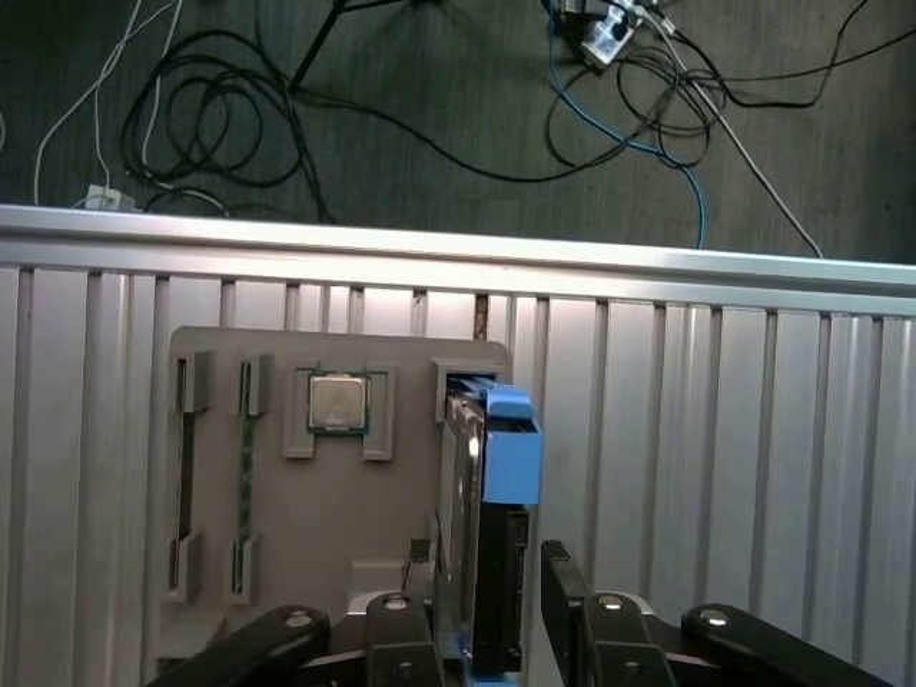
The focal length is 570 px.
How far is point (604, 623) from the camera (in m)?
0.11
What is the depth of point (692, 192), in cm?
126.9
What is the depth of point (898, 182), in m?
1.30
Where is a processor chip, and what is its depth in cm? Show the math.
Pixel: (338, 397)
Edge pixels: (337, 434), (340, 374)
Apparent size = √((340 - 337)² + (434 - 374)²) = 60 px
True size ≈ 3.6 cm
Distance from the camera = focal length × true size / apparent size = 570 × 3.6 / 60 = 34.2 cm
